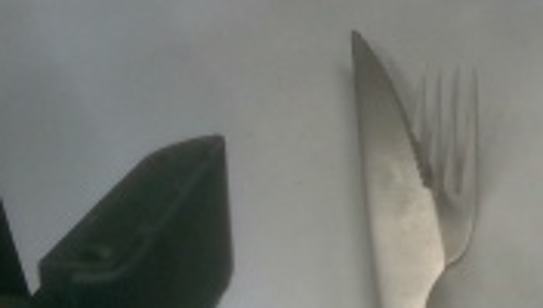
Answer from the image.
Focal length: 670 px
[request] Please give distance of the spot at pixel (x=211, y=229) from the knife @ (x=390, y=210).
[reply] approximately 4.2 inches
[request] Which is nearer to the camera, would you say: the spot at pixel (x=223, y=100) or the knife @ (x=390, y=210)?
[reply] the knife @ (x=390, y=210)
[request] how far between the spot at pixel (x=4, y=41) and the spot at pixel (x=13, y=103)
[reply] approximately 1.7 inches
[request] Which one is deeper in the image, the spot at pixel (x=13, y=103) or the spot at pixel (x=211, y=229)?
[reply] the spot at pixel (x=13, y=103)
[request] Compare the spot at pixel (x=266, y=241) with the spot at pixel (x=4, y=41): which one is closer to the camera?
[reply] the spot at pixel (x=266, y=241)
